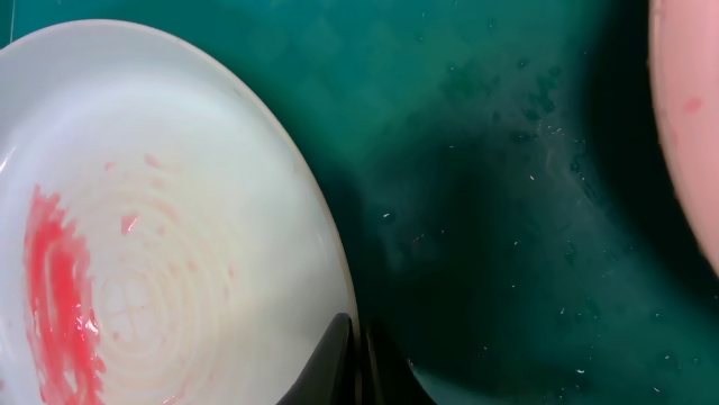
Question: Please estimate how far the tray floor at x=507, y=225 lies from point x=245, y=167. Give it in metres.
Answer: Roughly 0.076 m.

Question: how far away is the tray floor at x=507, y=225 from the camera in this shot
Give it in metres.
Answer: The tray floor at x=507, y=225 sits about 0.093 m away.

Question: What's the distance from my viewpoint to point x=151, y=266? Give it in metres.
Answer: Roughly 0.124 m.

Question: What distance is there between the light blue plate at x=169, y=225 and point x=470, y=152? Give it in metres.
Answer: I get 0.097 m.

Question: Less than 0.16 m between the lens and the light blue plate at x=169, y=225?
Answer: yes

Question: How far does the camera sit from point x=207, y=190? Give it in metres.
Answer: The depth is 0.115 m.

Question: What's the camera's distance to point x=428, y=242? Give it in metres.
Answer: The depth is 0.100 m.

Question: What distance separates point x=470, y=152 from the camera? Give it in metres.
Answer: Estimated at 0.096 m.

